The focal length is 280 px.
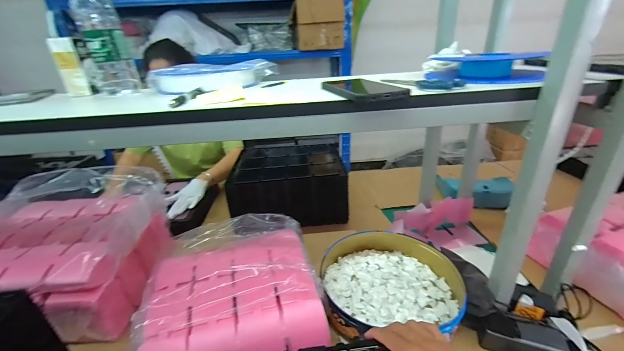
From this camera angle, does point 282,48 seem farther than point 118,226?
Yes

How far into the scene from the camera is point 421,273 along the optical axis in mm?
677

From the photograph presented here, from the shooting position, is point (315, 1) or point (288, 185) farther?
point (315, 1)

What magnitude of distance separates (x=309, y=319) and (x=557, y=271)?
19.47 inches

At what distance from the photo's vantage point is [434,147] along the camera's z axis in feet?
2.461

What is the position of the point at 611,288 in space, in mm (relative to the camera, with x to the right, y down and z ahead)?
(600, 226, 552)

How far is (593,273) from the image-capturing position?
1.904 feet

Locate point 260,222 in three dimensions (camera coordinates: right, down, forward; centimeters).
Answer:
(-14.1, 12.9, 75.8)

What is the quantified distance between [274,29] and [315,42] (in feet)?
1.391

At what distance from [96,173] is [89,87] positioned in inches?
10.72

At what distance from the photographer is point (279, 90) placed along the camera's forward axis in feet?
1.884

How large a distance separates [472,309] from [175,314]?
0.557 meters

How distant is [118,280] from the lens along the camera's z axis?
1.947 ft

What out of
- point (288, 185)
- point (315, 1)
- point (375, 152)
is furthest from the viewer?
point (375, 152)

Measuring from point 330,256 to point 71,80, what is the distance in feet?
2.186

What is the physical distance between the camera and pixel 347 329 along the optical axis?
0.528 meters

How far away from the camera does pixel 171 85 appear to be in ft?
1.769

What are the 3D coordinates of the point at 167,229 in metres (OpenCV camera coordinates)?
(-0.429, 0.160, 0.821)

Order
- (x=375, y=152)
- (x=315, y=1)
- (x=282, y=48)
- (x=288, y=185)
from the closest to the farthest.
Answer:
1. (x=288, y=185)
2. (x=315, y=1)
3. (x=282, y=48)
4. (x=375, y=152)

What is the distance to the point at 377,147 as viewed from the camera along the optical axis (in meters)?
2.795

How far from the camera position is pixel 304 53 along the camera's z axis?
1.902m

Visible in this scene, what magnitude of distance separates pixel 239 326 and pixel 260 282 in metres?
0.083

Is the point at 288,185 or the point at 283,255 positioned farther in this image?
the point at 288,185
